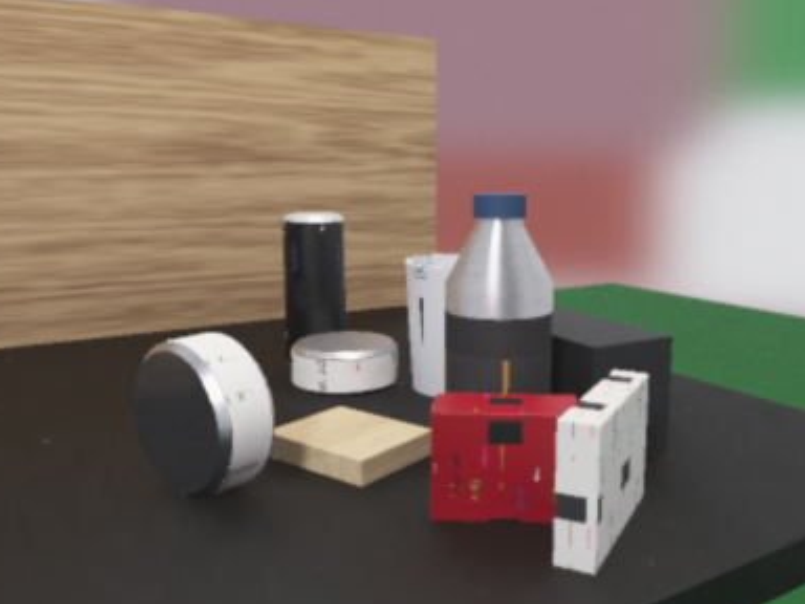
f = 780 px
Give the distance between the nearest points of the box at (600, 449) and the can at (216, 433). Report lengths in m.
0.158 meters
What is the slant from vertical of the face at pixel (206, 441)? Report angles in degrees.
0 deg
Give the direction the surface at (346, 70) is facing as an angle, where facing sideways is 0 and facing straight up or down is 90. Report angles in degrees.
0 deg
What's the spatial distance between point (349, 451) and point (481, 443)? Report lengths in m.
0.095 meters
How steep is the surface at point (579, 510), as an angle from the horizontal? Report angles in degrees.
90 deg
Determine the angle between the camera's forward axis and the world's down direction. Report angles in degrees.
80 deg
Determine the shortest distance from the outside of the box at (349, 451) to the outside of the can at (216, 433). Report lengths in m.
0.033 meters
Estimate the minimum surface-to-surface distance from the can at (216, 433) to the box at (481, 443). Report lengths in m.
0.085 meters
